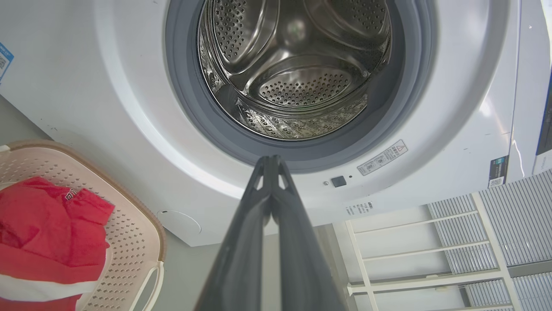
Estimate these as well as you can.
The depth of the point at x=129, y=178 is 43.2cm.
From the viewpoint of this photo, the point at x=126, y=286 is 37.1cm away.
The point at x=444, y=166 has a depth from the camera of 31.9cm.
